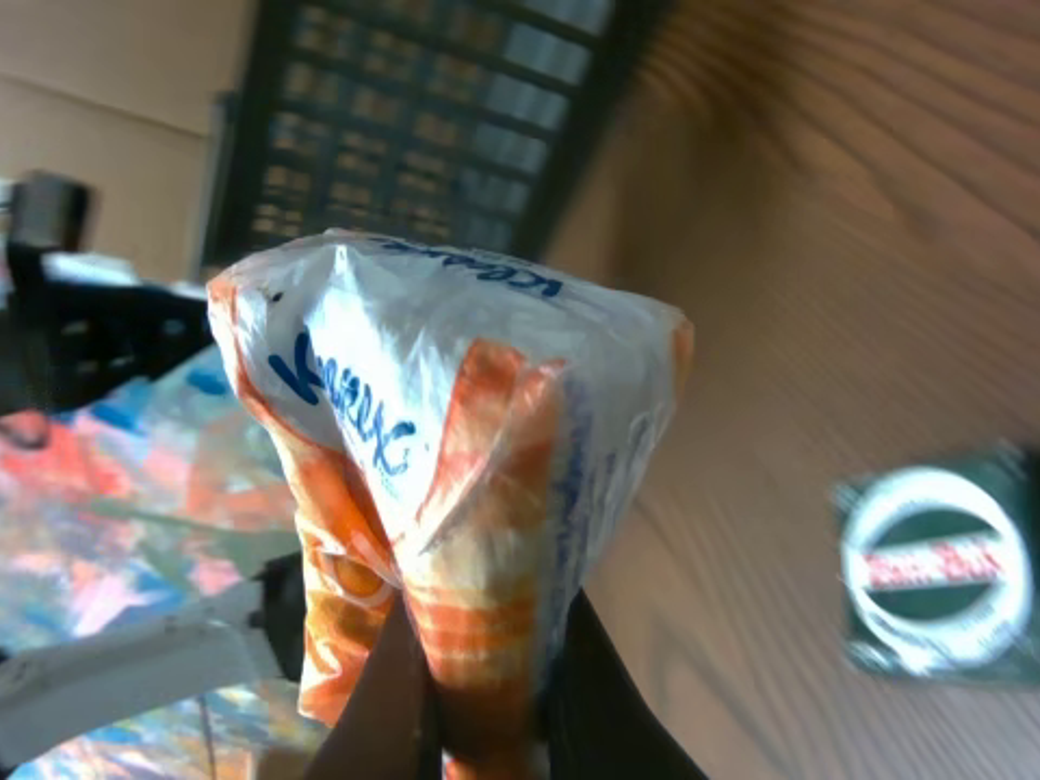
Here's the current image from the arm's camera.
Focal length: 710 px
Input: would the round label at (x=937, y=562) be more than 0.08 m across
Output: Nope
